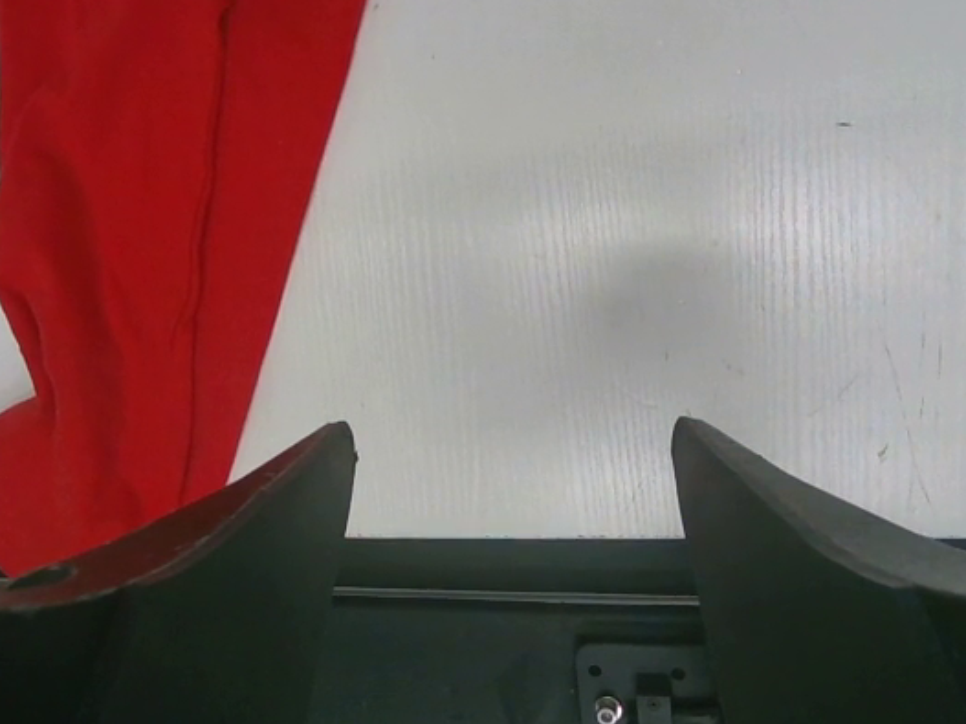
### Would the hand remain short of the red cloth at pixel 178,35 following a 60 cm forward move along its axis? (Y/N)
N.

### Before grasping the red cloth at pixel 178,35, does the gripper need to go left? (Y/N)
Y.

